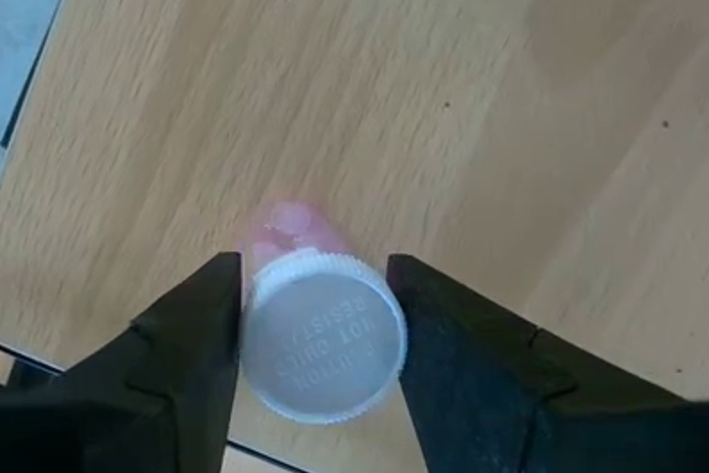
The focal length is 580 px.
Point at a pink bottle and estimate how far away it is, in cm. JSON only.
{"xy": [320, 336], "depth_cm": 8.9}
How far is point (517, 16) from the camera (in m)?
0.147
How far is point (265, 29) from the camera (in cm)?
15.1
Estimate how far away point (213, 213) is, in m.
0.154
